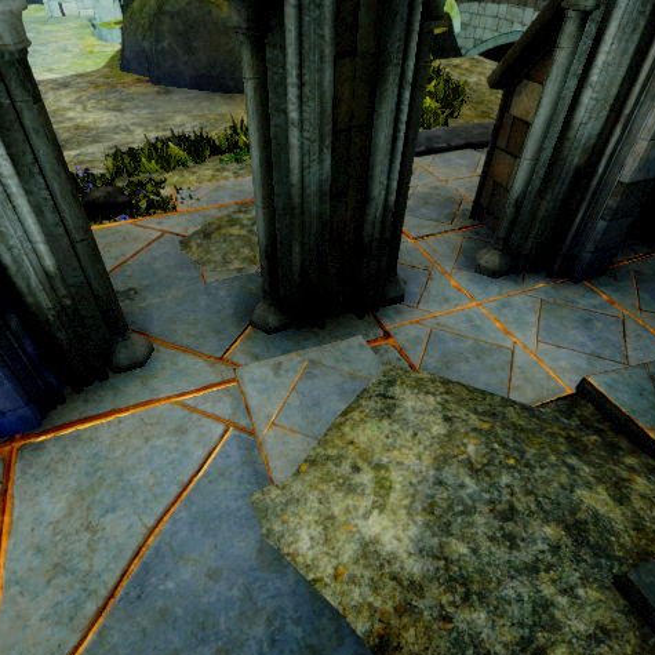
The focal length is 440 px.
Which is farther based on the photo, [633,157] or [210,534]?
[633,157]

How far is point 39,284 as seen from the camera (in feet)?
8.14

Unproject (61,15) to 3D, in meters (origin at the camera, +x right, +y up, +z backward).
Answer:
(-11.38, 13.28, -18.43)

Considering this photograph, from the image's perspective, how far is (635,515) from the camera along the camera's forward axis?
2.29 metres

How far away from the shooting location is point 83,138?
7861mm

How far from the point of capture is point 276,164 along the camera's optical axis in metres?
2.76

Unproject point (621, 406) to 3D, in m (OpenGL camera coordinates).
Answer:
(1.88, -0.51, -2.92)

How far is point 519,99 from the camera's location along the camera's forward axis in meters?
4.11

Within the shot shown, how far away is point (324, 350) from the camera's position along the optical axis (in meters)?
3.41

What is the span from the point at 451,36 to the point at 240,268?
10801 millimetres

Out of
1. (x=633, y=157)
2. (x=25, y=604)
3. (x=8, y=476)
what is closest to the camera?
(x=25, y=604)

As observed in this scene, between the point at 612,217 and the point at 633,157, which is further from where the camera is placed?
the point at 612,217

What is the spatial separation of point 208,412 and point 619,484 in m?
2.45

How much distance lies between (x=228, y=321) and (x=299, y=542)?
189cm

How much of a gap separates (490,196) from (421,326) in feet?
6.42

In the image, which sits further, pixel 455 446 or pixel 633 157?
pixel 633 157

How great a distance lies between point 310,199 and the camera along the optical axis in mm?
2840

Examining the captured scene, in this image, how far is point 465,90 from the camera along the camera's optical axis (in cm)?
810

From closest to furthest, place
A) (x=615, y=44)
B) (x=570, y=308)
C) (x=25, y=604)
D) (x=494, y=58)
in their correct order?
(x=25, y=604), (x=615, y=44), (x=570, y=308), (x=494, y=58)

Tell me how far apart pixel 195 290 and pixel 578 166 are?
3.33 meters

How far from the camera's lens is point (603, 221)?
3.78 metres

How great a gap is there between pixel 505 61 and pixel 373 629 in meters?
4.48

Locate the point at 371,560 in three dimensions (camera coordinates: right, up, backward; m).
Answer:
(0.21, -1.16, -2.19)
